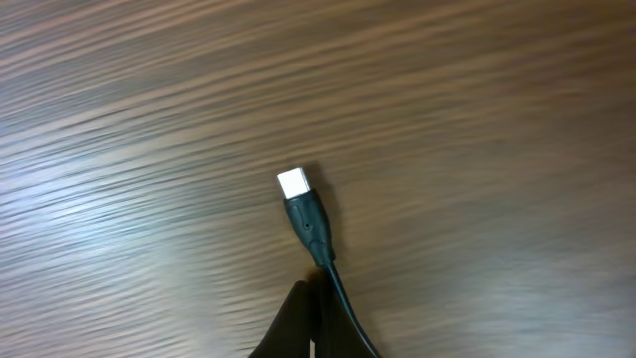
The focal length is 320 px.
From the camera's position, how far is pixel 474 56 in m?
0.091

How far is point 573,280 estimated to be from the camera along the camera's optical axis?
3.79 inches

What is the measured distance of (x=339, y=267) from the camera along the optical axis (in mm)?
98

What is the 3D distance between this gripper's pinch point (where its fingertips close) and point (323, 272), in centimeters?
0.7

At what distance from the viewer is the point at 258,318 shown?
100 millimetres

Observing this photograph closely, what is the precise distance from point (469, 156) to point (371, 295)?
51 millimetres

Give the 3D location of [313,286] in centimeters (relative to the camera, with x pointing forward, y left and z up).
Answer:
(9.8, 0.0, -3.3)

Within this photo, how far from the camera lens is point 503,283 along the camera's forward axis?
0.318 feet

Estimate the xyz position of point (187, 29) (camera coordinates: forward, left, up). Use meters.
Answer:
(0.092, 0.036, 0.043)

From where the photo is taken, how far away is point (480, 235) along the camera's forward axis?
9.6cm

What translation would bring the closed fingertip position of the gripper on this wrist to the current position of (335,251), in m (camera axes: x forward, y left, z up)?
(0.002, -0.006, 0.013)

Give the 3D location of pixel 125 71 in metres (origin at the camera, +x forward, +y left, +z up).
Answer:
(0.093, 0.055, 0.031)

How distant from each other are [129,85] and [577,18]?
12.9 centimetres

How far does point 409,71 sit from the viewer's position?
0.091 m

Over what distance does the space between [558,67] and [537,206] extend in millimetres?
40

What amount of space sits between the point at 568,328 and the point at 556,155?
0.053 metres

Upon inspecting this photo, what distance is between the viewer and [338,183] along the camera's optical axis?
95 mm

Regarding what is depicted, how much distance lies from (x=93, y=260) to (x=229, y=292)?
43 mm

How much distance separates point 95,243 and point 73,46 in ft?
0.193

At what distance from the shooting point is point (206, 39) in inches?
3.62

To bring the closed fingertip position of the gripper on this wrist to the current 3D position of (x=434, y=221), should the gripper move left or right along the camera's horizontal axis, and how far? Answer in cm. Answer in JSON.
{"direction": "right", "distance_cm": 3.6}
